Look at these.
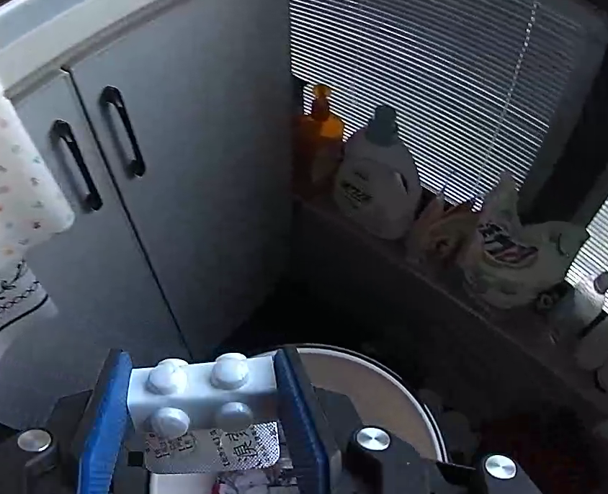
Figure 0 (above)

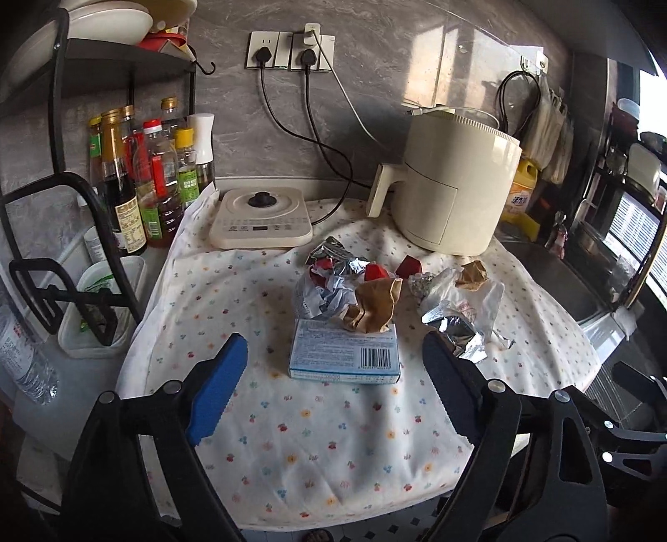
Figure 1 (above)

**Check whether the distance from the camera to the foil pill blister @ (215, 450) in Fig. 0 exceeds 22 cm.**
No.

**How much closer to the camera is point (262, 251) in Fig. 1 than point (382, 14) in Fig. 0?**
24 cm.

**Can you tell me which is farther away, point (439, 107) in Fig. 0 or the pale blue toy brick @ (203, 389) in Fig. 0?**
Point (439, 107) in Fig. 0.

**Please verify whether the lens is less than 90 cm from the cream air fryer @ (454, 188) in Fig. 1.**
Yes.

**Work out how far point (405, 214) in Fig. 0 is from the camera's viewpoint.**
~77 cm.

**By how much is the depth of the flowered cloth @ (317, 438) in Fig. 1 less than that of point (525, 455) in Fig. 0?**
58 cm.

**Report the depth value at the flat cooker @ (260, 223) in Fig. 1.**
~41 cm.

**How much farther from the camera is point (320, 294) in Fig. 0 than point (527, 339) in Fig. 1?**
75 cm.

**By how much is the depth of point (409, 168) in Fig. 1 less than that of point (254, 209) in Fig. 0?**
33 cm.

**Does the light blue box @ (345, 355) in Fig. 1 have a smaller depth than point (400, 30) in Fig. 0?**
Yes.

